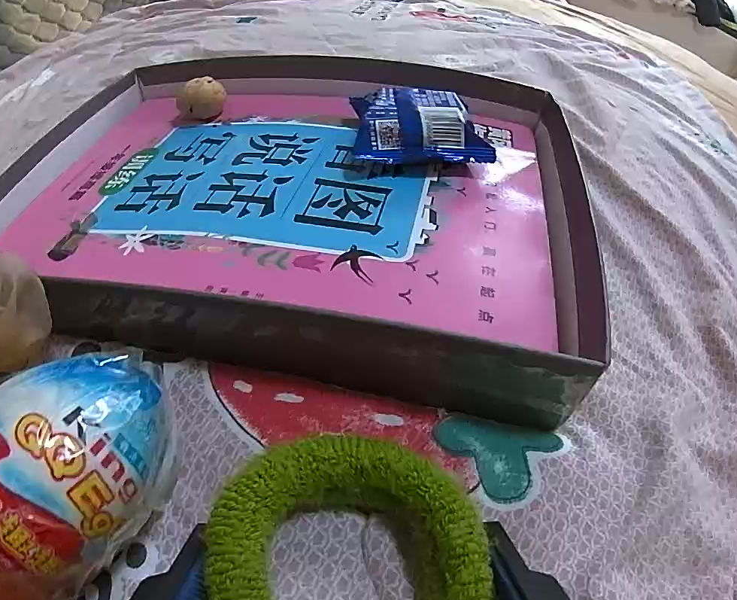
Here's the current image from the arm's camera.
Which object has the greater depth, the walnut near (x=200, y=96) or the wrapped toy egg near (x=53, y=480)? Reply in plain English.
Looks like the walnut.

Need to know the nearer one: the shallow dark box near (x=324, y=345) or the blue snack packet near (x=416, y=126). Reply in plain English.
The closer one is the shallow dark box.

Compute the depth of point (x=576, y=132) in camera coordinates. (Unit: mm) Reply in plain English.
Point (x=576, y=132) sits about 287 mm away.

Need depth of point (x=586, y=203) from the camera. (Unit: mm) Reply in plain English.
176 mm, roughly.

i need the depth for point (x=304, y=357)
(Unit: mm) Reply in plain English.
Somewhere near 140 mm.

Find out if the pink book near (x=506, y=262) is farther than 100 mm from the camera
yes

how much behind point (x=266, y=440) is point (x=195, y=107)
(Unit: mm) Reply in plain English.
141 mm behind.

